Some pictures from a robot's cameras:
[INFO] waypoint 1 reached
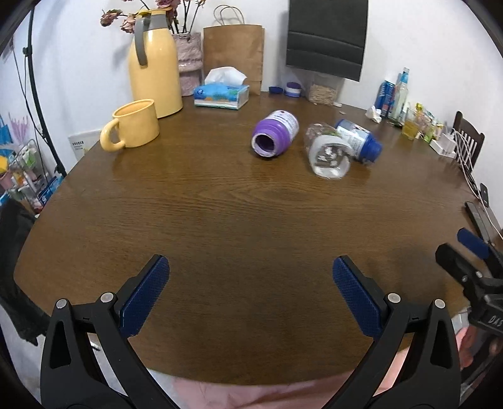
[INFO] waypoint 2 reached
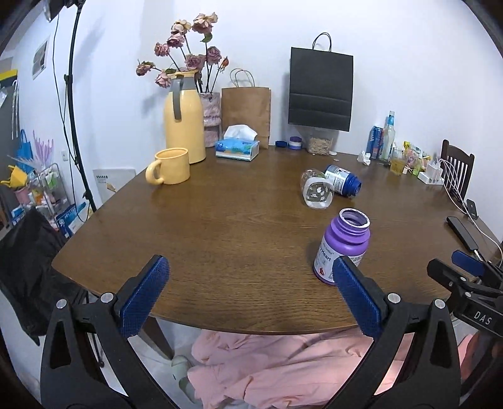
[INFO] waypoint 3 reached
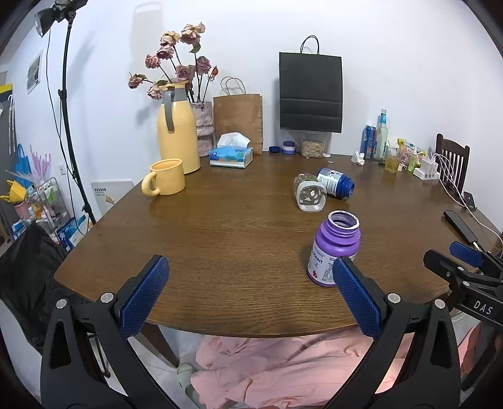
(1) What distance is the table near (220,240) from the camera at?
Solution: 33.9 centimeters.
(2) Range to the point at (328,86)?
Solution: 60.1 centimeters.
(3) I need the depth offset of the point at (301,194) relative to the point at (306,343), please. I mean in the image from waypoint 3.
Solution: 15.9 centimeters.
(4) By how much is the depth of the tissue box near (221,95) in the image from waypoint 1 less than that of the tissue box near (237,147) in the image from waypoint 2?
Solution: 18.4 centimeters.
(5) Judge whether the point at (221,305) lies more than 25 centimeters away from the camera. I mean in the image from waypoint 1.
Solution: No.
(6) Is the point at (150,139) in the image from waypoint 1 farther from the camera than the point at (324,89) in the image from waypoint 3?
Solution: No.
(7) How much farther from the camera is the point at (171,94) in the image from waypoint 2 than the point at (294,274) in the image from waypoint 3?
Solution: 23.7 centimeters.
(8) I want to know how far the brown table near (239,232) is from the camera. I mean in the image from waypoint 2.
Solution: 33.5 centimeters.
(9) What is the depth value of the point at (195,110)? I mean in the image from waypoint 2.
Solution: 54.4 centimeters.
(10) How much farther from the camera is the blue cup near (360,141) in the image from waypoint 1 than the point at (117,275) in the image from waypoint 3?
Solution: 5.2 centimeters.
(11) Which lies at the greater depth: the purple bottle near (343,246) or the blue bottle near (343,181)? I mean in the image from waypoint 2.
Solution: The blue bottle.
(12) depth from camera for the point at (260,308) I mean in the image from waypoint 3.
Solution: 21.9 centimeters.
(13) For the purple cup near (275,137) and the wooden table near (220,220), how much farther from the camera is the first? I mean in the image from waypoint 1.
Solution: 5.6 centimeters.
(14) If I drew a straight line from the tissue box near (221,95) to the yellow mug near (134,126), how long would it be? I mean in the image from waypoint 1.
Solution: 24.5 centimeters.
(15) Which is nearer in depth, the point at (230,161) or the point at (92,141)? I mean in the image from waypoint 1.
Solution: The point at (230,161).
